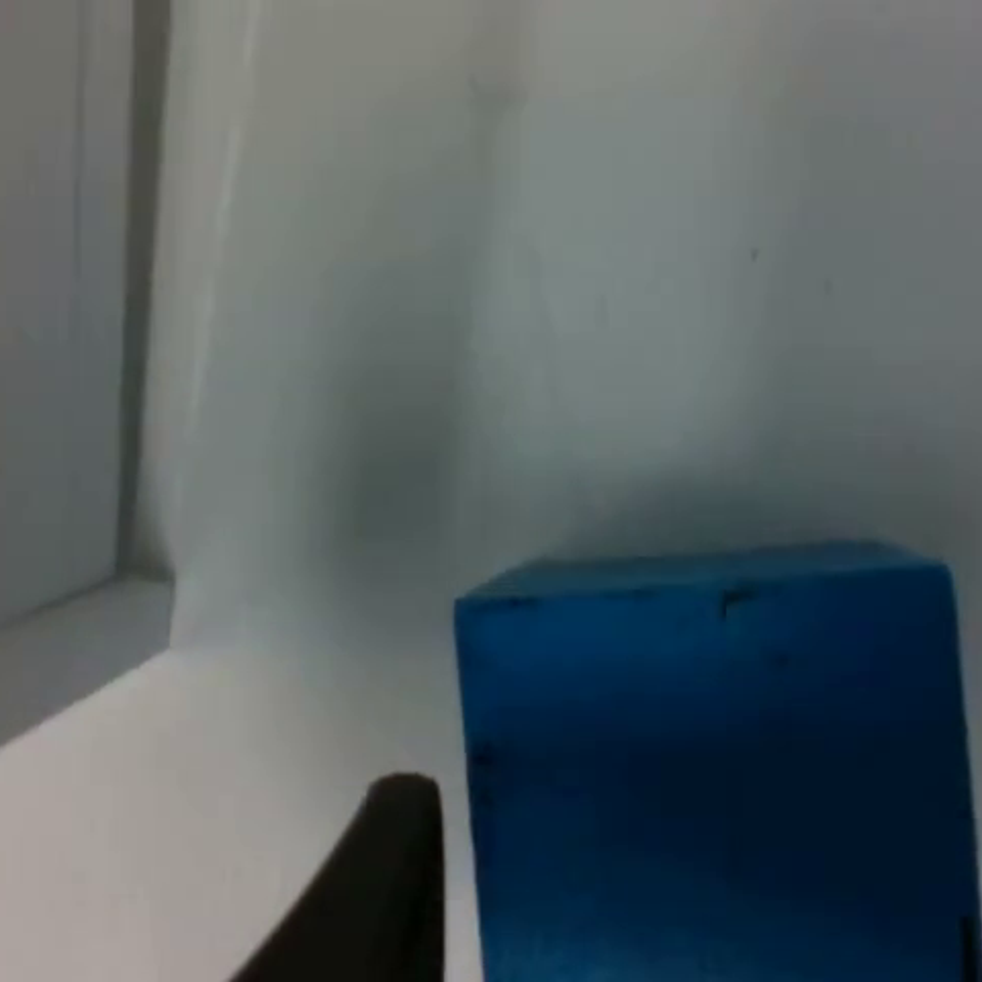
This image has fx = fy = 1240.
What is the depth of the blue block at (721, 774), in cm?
12.4
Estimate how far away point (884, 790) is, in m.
0.125
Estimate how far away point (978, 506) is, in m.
0.170
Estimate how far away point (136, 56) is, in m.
0.184
